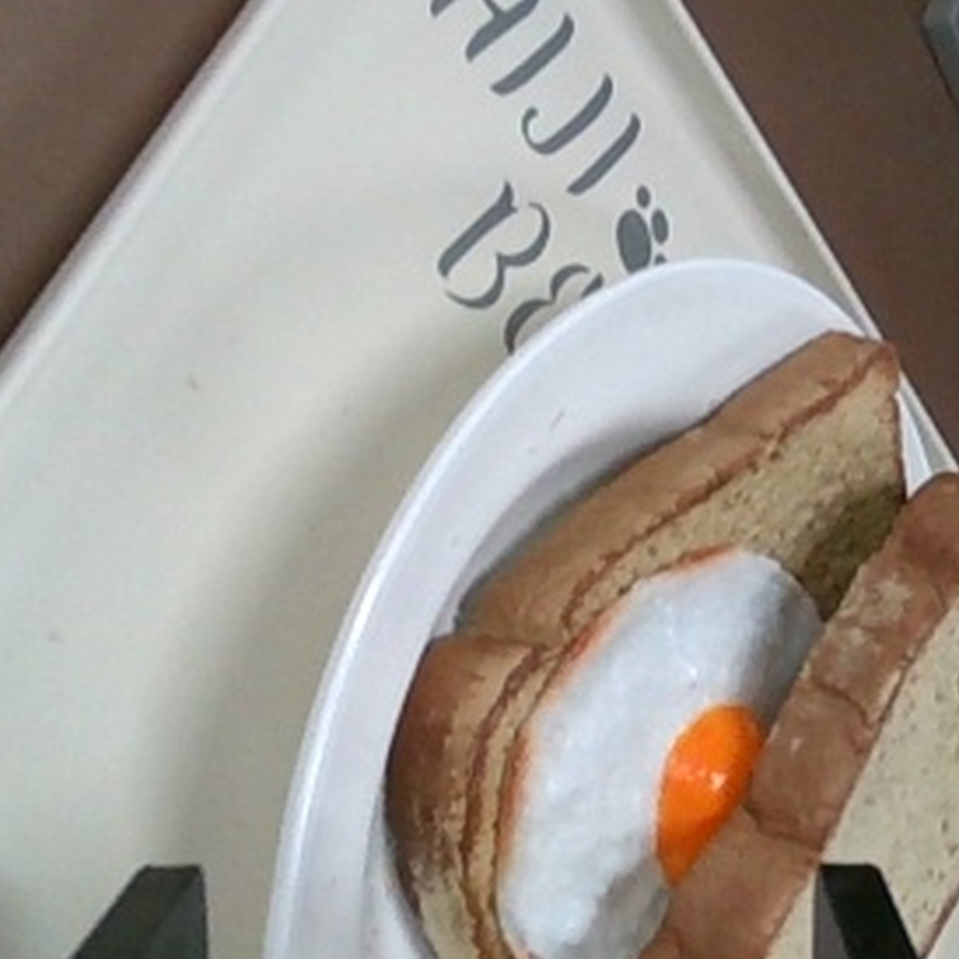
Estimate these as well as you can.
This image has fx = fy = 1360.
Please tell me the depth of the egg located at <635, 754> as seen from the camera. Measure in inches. around 9.8 in
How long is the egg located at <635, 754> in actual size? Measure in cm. around 8.8 cm
